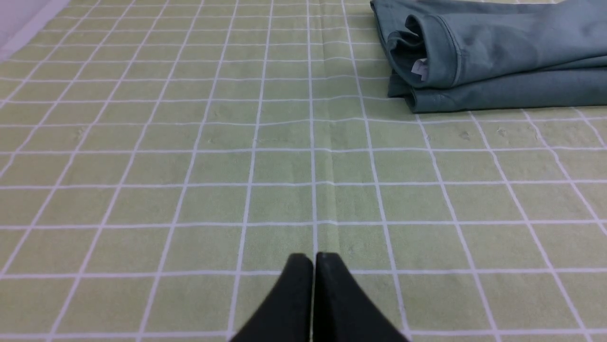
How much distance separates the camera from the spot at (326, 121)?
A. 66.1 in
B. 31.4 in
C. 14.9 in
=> C. 14.9 in
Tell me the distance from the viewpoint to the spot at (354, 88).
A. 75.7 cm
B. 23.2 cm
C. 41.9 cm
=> C. 41.9 cm
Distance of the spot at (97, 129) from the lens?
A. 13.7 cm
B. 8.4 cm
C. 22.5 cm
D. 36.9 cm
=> D. 36.9 cm
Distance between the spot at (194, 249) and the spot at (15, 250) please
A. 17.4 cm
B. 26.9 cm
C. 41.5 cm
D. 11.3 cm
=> D. 11.3 cm
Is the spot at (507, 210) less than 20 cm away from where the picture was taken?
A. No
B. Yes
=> A. No
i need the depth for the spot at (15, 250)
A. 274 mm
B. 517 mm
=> A. 274 mm
